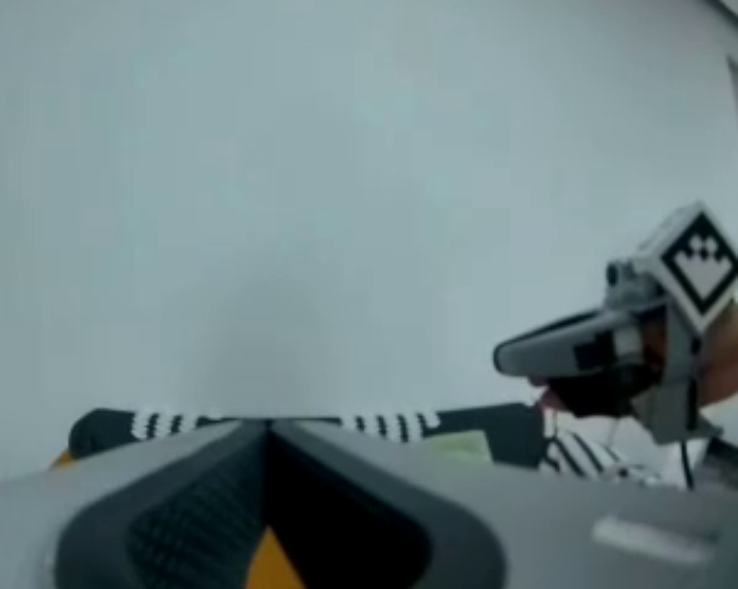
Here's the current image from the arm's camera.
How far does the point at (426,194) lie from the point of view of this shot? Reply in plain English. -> From the lens, the point at (426,194) is about 119.7cm away.
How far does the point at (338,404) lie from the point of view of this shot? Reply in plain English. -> From the lens, the point at (338,404) is about 121.3cm away.
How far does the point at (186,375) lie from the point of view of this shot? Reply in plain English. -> From the lens, the point at (186,375) is about 103.5cm away.
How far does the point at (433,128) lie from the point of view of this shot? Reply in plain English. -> From the lens, the point at (433,128) is about 117.1cm away.
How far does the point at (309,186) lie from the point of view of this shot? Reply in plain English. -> From the lens, the point at (309,186) is about 106.4cm away.
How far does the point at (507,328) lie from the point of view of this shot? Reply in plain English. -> From the lens, the point at (507,328) is about 139.0cm away.
